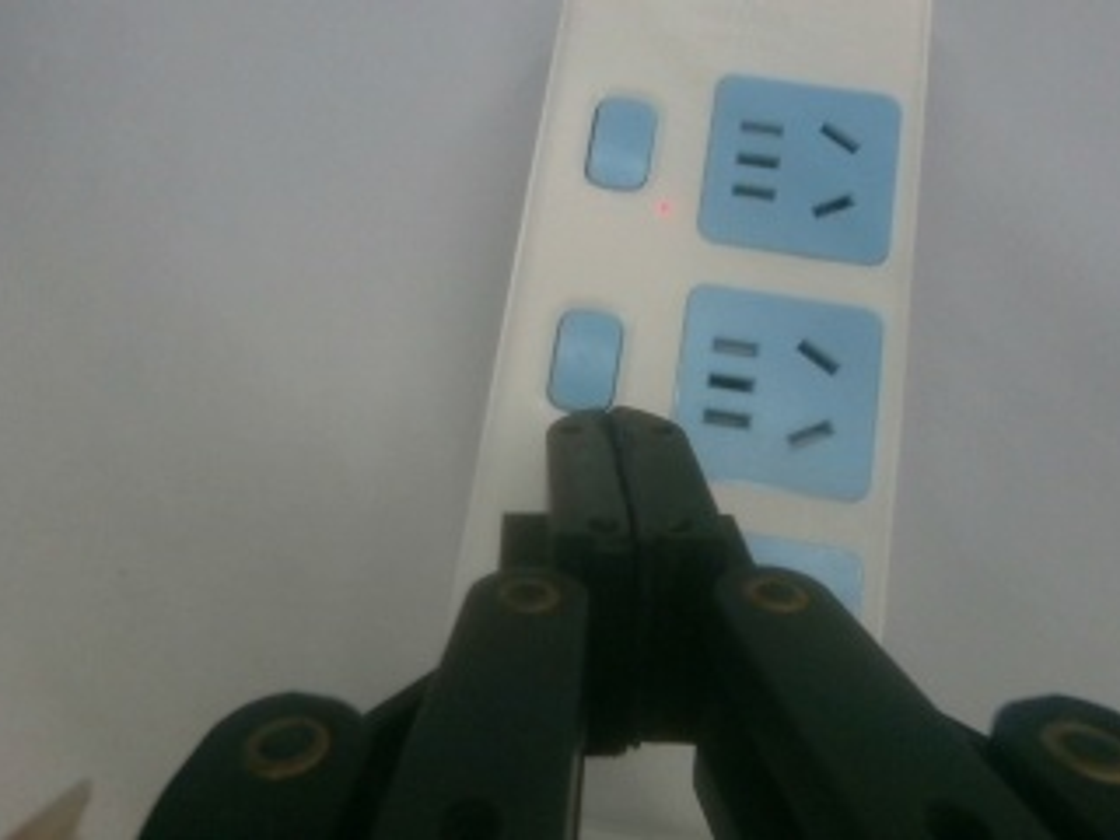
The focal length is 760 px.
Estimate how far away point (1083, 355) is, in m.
0.163
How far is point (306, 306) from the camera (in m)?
0.167
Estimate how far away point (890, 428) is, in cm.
13.0
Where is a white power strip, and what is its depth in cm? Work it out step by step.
Position in the image: (715, 271)
Opposite edges: (516, 274), (903, 317)
Span in pixels = sqrt((903 - 516)**2 + (317 - 274)**2) = 389 px
Physical span ~ 6.9 cm
Distance = focal length * physical span / span in pixels = 760 * 6.9 / 389 = 13.5 cm
